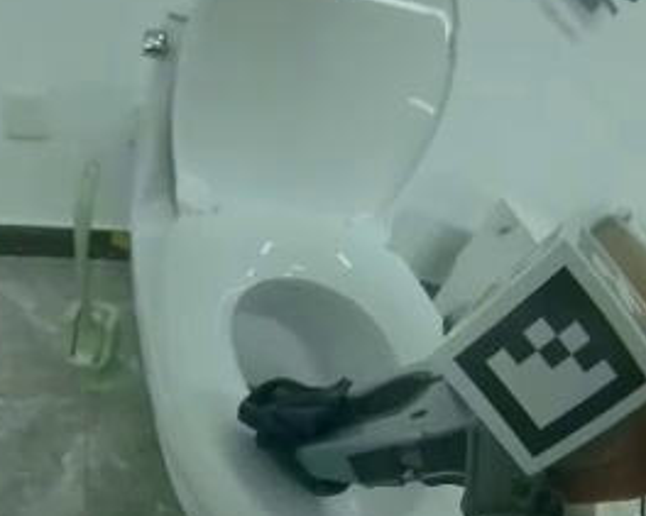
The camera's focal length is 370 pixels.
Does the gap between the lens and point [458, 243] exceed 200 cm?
no
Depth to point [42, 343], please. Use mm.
around 628 mm
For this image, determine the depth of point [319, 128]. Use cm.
around 50.1 cm
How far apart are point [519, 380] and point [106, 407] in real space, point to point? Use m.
around 0.698 m
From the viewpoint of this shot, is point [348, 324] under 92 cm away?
yes
